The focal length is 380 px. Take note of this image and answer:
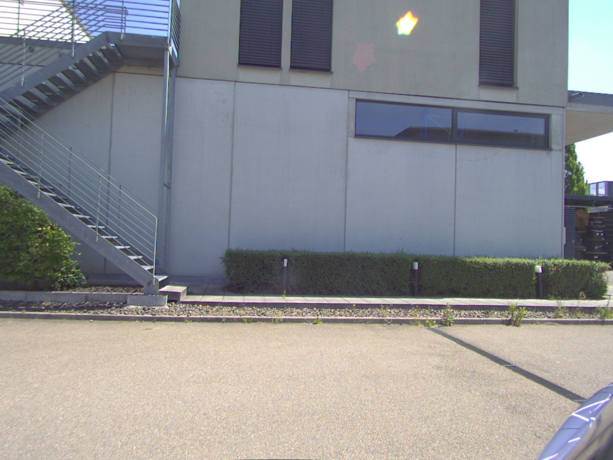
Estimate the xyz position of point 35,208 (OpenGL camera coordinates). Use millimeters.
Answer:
(-4788, 369, -6373)

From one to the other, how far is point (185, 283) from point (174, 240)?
1071mm

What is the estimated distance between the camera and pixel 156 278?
261 inches

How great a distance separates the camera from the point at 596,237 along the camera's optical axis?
2063cm

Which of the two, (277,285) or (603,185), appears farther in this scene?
(603,185)

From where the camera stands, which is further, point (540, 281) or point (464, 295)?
point (540, 281)

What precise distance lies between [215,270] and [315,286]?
8.28 feet

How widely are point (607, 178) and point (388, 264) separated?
192ft

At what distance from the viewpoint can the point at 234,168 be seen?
9.14 metres

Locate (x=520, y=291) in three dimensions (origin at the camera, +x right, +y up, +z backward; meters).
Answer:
(4.82, -1.35, -9.00)

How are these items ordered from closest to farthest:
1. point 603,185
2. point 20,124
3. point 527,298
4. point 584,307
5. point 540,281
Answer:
point 20,124, point 584,307, point 527,298, point 540,281, point 603,185

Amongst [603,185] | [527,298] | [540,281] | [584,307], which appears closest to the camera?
[584,307]

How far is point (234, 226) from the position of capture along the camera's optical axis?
913 centimetres

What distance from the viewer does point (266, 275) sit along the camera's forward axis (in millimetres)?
8000

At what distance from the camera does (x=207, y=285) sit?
858 centimetres

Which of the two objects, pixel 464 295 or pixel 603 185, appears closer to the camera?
pixel 464 295

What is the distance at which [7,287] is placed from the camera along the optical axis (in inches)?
268

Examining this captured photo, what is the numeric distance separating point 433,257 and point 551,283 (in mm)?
3130

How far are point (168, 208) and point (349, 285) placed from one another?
448 centimetres

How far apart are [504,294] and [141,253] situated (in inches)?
315

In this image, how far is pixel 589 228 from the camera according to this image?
2081cm

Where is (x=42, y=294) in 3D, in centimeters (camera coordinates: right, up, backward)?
(-461, -108, -632)

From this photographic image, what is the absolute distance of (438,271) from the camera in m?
8.62
